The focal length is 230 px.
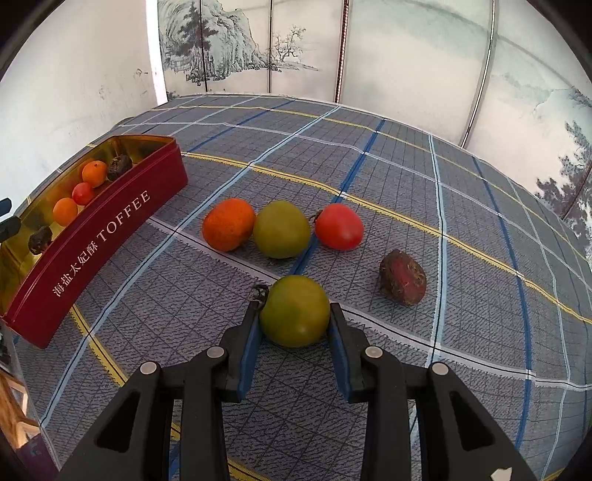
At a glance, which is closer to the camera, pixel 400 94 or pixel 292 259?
pixel 292 259

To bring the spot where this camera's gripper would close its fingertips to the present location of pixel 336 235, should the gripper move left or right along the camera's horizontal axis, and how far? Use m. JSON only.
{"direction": "right", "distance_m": 0.026}

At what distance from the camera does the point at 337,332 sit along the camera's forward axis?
3.61 inches

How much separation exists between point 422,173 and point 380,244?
0.16 meters

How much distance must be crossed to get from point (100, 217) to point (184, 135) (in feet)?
0.78

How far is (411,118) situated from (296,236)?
78.2 centimetres

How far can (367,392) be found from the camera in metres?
0.06

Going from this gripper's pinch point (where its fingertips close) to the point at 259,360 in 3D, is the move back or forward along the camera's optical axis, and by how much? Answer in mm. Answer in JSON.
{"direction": "back", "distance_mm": 20}

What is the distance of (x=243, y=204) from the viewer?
0.463ft

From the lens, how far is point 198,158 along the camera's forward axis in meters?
0.24

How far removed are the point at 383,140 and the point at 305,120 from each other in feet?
0.44

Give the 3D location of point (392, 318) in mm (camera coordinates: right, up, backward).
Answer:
(60, -42, -127)

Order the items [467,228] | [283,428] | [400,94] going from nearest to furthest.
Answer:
[283,428] → [467,228] → [400,94]

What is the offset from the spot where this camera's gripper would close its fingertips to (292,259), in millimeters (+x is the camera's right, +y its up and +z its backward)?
(-2, 31, -25)

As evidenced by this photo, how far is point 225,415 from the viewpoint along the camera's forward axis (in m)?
0.09

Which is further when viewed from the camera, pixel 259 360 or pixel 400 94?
pixel 400 94

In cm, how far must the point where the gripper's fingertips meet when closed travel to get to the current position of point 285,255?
3.6

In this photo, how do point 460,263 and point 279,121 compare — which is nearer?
point 460,263

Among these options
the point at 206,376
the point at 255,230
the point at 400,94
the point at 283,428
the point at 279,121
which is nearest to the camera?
the point at 206,376

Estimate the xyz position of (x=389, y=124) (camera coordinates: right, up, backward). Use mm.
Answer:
(190, 253, -374)

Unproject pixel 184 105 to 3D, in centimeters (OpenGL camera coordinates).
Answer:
(-28.6, 38.0, -45.3)

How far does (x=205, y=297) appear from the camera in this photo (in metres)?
0.13

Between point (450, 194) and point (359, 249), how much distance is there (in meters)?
0.17

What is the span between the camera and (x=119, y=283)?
0.13 m

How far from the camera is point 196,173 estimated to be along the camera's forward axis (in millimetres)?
224

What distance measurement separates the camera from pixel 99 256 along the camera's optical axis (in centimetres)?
13.5

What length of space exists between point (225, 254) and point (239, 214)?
0.03 metres
